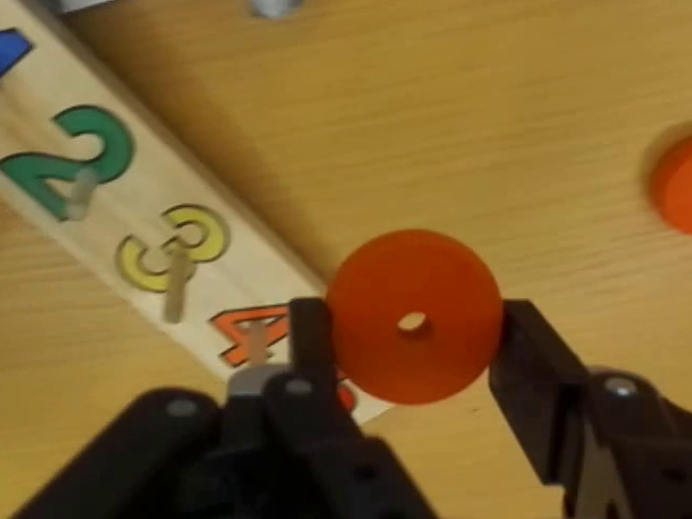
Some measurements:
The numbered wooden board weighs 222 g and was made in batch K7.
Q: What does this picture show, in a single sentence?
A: It shows a black gripper holding an orange disc with a hole over a wooden board that has pegs and painted numbers.
Q: Along the viewing direction, how far away is point (612, 500)?
A: Roughly 0.103 m.
Q: Tell me the distance between the camera and point (325, 21).
A: Its depth is about 0.240 m.
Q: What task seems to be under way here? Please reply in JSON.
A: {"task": "placing a disc with a hole onto a peg of a numbered wooden board", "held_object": "orange disc"}
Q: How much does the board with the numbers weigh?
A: The board weighs 222 g.
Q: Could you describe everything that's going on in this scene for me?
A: A black gripper holds an orange disc with a small hole in its middle above a light wooden surface. Below it lies a pale wooden board with upright pegs and colourful numerals, including a green 2, a yellow 3 and an orange 4. Another orange round piece is partly visible at the right edge.
